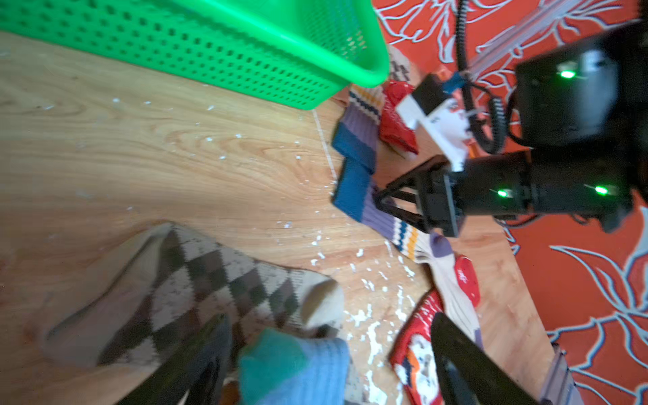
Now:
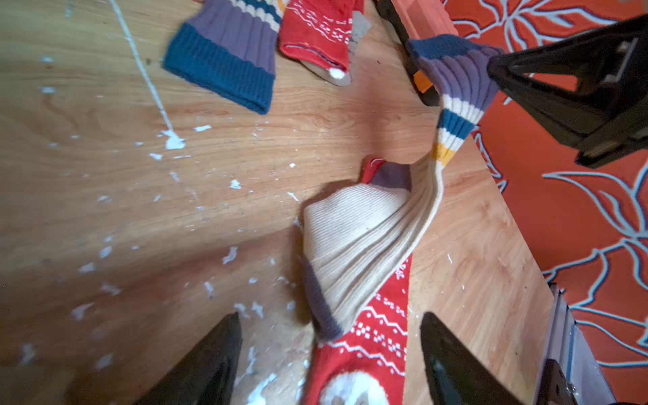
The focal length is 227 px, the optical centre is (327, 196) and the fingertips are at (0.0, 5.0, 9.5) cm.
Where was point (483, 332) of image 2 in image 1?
[492, 353]
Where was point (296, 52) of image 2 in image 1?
[389, 139]
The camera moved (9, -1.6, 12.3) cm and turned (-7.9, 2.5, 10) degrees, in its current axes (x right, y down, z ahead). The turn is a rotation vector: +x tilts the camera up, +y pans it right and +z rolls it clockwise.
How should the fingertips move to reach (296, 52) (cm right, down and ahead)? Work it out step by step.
In image 1: (389, 139)
Lens distortion: small
Without the rotation = (389, 139) rotated by (7.9, -2.5, -10) degrees = (367, 96)
Shift in x = 367 - 296 = 71 px
Pixels from centre = 367 - 327 = 40 px
Depth = (focal length · move right - pixels from centre · move ahead) / shift = (227 · 9 - 40 · 12.3) / 71 = (2043 - 492) / 71 = 1551 / 71 = 21.8 cm
Right of the camera ≈ -3.0 cm
Down from the camera ≈ -12.9 cm
Offset = (right, down, depth) - fingertips = (-3.0, -12.9, 21.8) - (0.0, 5.0, 9.5) = (-3.0, -17.9, 12.3) cm
Between the fingers? no
